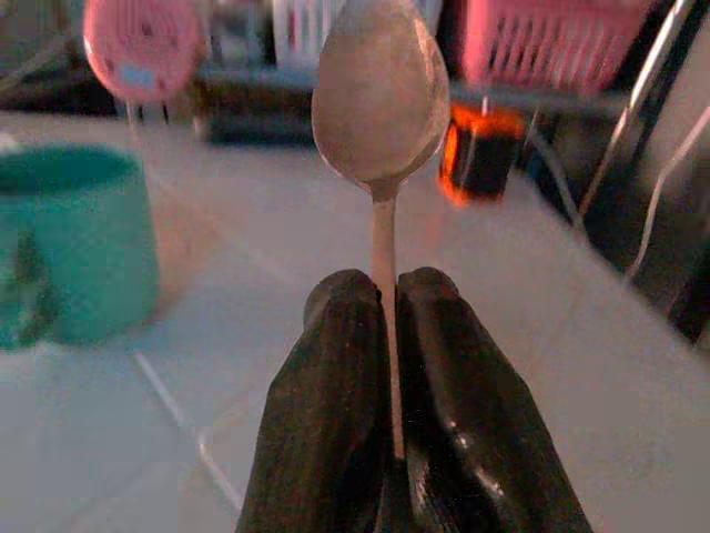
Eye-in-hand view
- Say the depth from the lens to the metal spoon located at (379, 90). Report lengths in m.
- It's about 0.123 m away.
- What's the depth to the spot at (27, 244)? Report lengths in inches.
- Roughly 7.4 in from the viewpoint.
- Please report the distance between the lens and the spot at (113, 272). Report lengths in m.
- 0.216 m or so.
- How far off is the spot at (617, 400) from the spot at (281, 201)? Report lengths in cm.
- approx 31.3 cm
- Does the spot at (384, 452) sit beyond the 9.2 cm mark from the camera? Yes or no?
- no
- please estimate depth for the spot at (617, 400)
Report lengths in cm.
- I'd say 24.8 cm.
